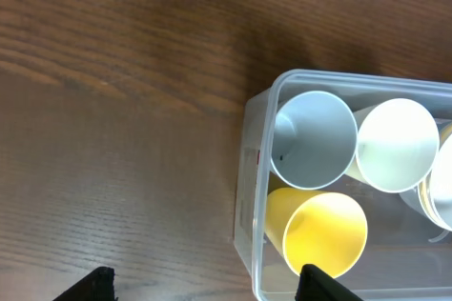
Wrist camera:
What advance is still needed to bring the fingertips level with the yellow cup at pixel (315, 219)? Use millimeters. 183 mm
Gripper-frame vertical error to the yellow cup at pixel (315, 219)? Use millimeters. Down by 105 mm
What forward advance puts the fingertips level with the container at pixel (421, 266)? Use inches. 8.3 in
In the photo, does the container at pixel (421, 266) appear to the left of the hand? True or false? False
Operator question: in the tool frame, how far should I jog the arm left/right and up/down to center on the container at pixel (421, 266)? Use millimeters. Right by 266 mm, then down by 193 mm
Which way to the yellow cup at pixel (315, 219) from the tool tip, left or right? Right
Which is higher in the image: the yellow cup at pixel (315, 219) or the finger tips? The yellow cup at pixel (315, 219)
